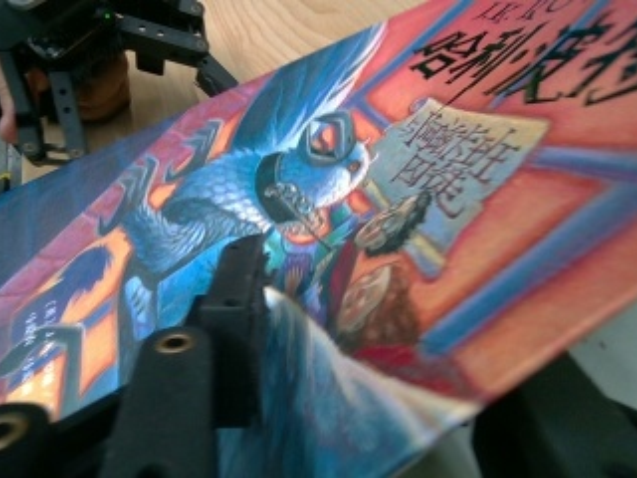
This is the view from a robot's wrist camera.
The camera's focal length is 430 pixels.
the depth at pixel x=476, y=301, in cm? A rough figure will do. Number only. 7
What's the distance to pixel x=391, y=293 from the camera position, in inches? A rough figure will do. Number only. 3
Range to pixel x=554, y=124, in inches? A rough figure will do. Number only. 4
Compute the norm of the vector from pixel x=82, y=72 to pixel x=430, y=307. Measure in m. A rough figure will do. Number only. 0.24
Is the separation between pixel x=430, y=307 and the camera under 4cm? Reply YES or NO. NO
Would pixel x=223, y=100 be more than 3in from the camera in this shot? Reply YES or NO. YES
